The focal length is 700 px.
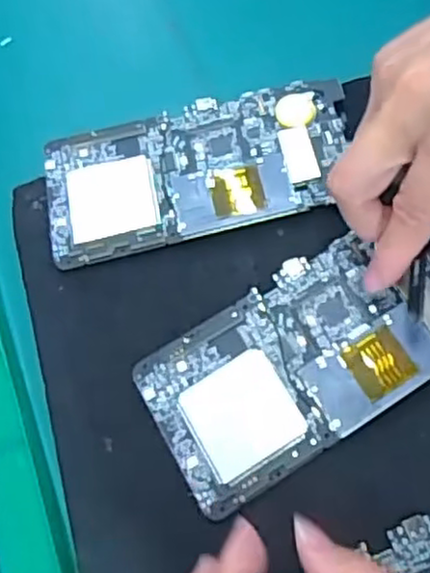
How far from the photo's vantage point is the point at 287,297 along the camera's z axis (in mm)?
319

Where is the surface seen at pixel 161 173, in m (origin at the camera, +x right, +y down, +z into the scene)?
(-0.026, -0.057, 0.346)

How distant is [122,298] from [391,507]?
5.70 inches

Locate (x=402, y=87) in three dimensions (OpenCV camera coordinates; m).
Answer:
(0.072, -0.076, 0.256)

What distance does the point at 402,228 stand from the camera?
0.280 m

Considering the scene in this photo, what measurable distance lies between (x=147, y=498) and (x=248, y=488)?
43 mm

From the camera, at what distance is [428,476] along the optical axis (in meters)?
0.294

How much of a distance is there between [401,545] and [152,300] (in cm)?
14.3

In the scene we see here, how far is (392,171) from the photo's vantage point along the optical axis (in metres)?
0.274

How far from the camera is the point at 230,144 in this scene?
13.67 inches

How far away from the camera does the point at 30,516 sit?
301 mm

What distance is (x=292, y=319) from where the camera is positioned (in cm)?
31.6

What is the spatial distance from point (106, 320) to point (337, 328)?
105mm

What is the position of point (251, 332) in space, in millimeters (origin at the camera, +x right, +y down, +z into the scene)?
(17, 19, 316)

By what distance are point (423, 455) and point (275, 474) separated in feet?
0.202

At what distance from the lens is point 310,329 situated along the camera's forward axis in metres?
0.313

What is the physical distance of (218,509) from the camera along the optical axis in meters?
0.295

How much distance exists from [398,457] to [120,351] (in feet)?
0.416
